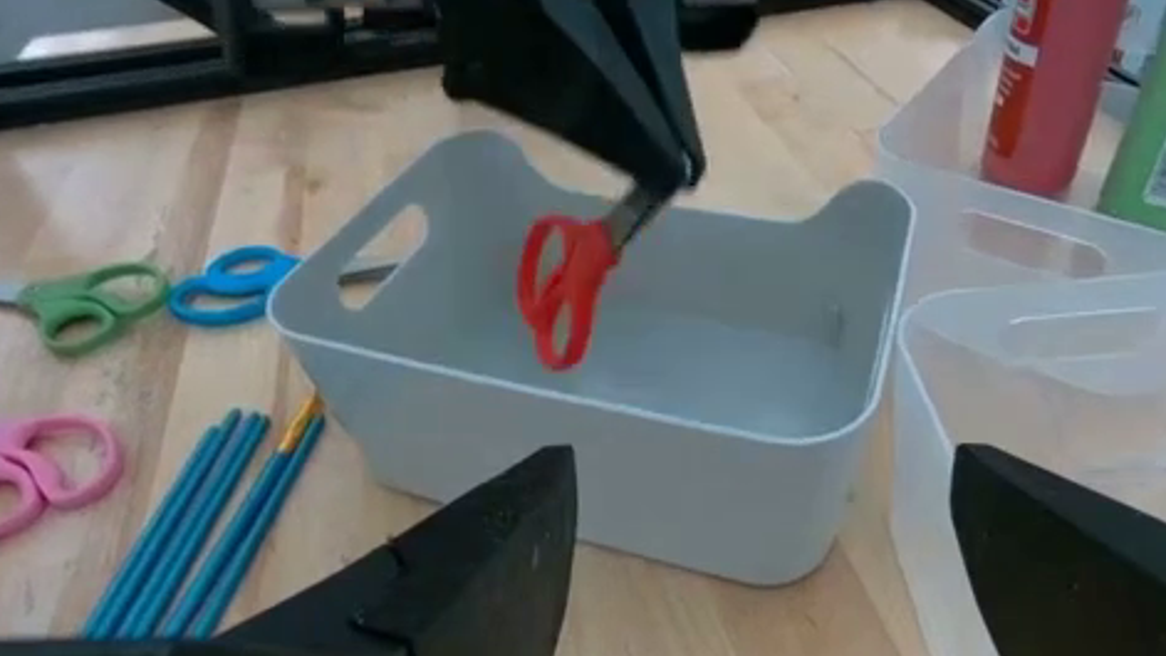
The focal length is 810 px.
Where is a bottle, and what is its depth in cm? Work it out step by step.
Location: (1063, 63)
Edge pixels: (1011, 21), (1111, 51)
Size in pixels = √((1111 − 1011)² + (51 − 21)²) = 104 px
True size ≈ 4.7 cm
Depth = focal length × true size ÷ size in pixels = 810 × 4.7 ÷ 104 = 36.6 cm
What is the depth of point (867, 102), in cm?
52.1
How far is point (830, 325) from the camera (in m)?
0.34
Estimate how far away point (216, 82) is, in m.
0.55
